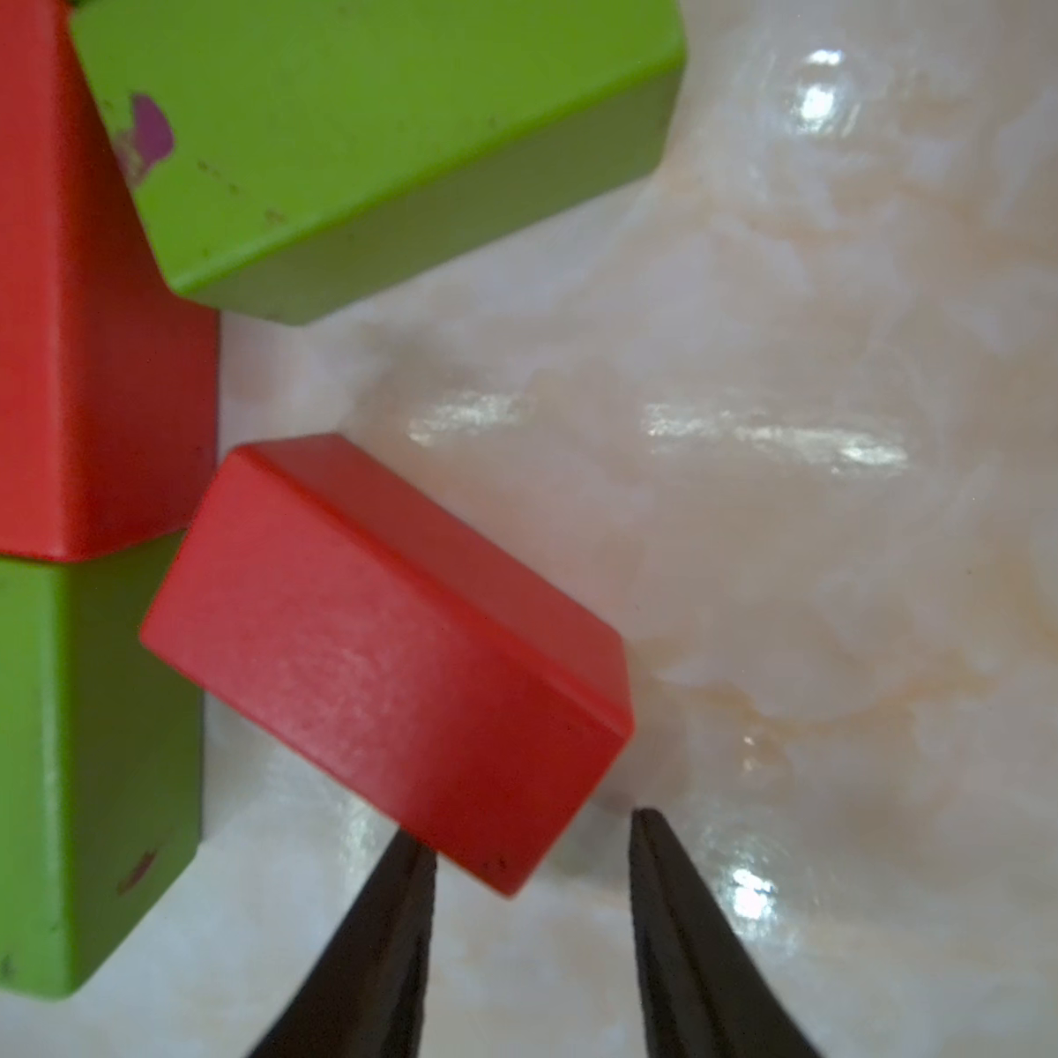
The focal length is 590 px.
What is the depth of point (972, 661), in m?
0.098
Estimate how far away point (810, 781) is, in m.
0.103
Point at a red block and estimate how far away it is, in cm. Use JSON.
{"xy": [347, 614], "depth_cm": 7.0}
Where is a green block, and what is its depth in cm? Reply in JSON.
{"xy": [341, 141], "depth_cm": 6.4}
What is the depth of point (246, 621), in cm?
7.1
